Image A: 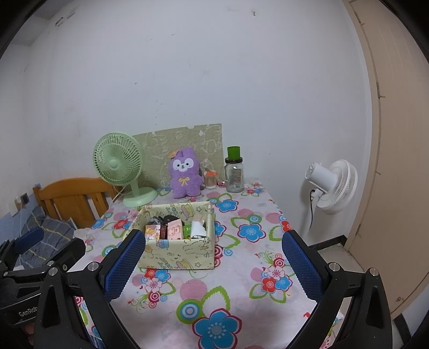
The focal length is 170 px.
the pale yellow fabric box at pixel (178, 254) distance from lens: 0.31 metres
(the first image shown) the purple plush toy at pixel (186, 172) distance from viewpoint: 0.68 metres
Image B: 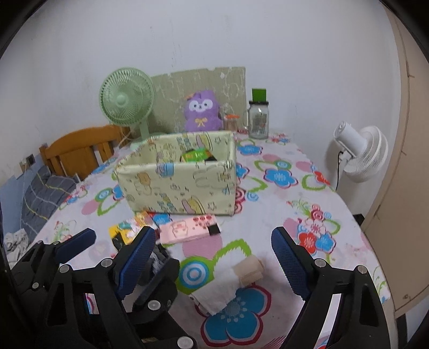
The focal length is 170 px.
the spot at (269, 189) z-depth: 0.32 metres
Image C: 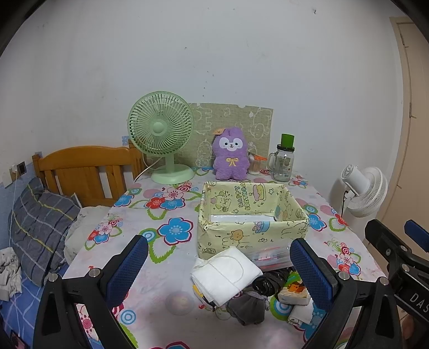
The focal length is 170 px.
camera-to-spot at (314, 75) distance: 0.61 metres
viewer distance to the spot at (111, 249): 0.30 metres
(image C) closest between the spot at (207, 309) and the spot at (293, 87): the spot at (207, 309)
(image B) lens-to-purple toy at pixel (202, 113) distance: 0.56 metres
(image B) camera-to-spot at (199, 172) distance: 0.22 metres
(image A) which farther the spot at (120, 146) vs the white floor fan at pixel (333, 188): the white floor fan at pixel (333, 188)
